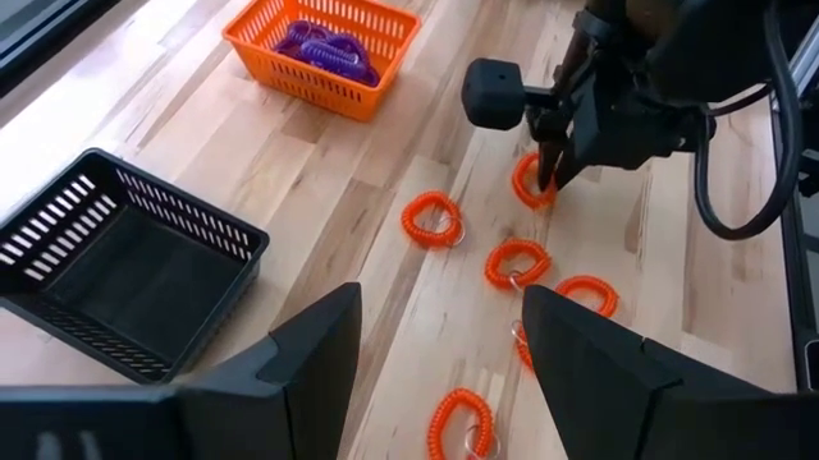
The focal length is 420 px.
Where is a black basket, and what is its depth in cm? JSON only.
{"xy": [129, 262], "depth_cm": 31.5}
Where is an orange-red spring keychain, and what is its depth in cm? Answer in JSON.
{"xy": [444, 238], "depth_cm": 35.1}
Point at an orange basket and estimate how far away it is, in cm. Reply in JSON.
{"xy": [381, 26], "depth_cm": 42.0}
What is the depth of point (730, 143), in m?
0.460
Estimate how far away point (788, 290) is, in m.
0.378
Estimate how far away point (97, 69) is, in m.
0.400
